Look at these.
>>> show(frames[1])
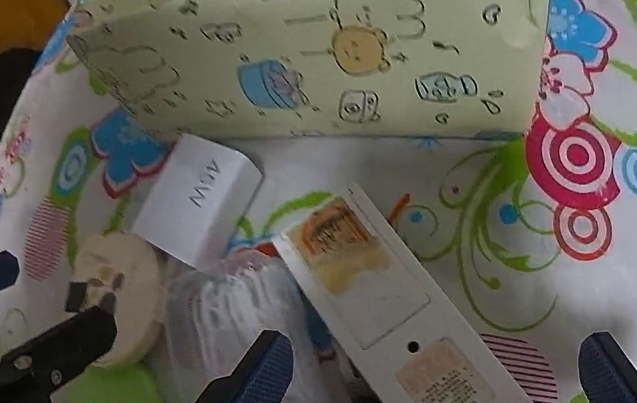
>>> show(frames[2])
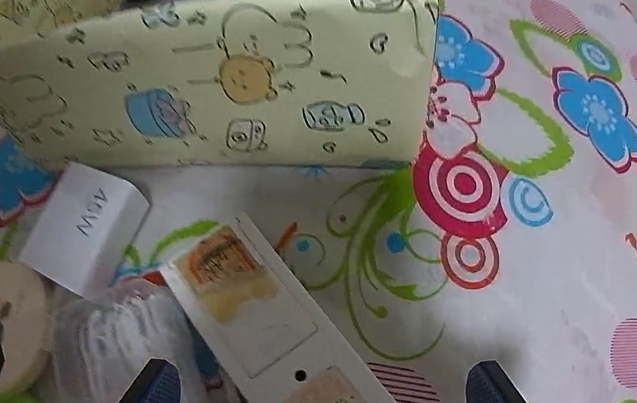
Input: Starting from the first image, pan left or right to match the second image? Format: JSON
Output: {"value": "right"}
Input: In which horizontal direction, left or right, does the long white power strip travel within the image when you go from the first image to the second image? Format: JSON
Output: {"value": "left"}
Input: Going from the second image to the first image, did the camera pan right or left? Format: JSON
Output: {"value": "left"}
